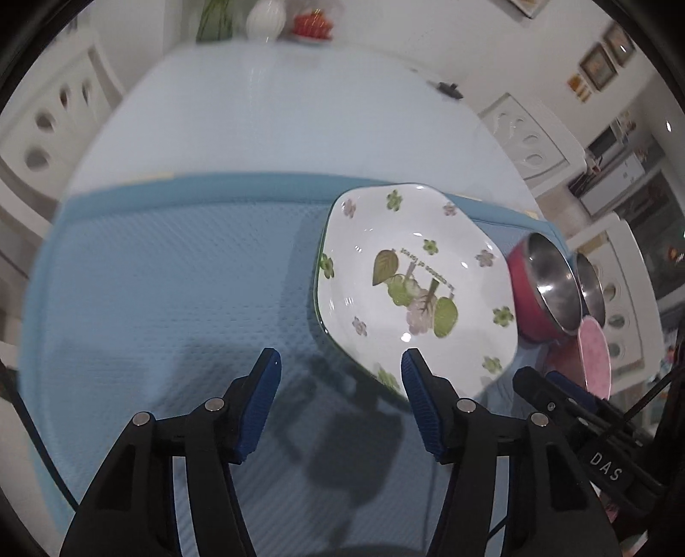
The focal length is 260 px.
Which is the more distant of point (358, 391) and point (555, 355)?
That's point (555, 355).
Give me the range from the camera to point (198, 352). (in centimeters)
14.7 cm or so.
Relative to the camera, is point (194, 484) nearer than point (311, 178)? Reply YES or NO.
YES
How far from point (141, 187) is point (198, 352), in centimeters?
Around 15.6 cm.
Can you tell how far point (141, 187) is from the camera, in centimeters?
16.9 cm.
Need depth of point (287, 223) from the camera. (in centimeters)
It's 20.2 cm away.
